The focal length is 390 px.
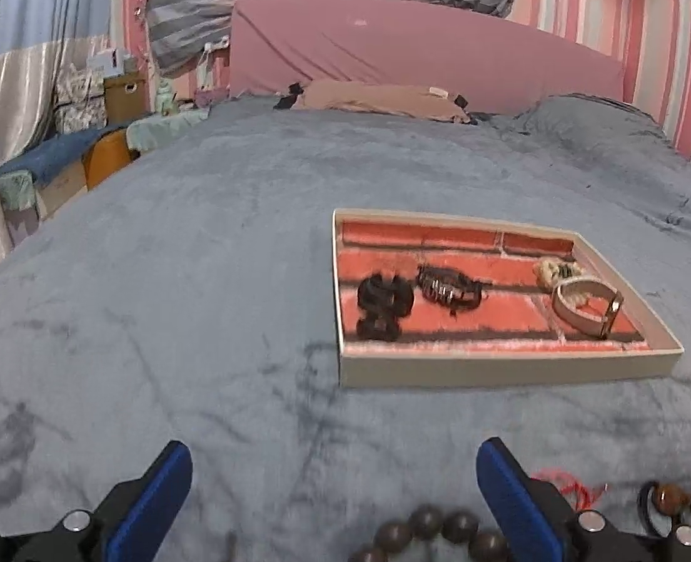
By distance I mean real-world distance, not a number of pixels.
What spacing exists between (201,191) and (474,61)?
1.570 metres

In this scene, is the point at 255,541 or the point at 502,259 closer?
the point at 255,541

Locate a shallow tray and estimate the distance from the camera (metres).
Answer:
(506,371), 0.249 metres

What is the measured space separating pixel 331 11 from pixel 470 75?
706 mm

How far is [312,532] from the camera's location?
0.166m

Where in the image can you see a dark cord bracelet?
(447,285)

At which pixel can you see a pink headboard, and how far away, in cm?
(425, 57), 155.8 cm

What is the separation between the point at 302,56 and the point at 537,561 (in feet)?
6.213

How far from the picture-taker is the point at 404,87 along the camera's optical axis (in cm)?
156.8

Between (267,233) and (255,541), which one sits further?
(267,233)

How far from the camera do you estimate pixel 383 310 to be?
304 millimetres

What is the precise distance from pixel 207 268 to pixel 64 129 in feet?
5.683

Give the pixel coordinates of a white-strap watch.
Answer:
[588,304]

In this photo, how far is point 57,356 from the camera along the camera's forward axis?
0.251 metres

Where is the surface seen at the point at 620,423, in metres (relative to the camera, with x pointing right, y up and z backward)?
(0.219, -0.103, -0.231)

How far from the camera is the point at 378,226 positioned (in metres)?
0.448

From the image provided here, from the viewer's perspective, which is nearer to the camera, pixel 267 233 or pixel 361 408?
pixel 361 408

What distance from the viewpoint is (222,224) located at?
0.469 m

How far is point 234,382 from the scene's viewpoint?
0.252 meters

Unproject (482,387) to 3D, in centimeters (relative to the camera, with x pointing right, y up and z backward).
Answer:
(9.9, -7.4, -25.8)

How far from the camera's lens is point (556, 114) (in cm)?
134.1
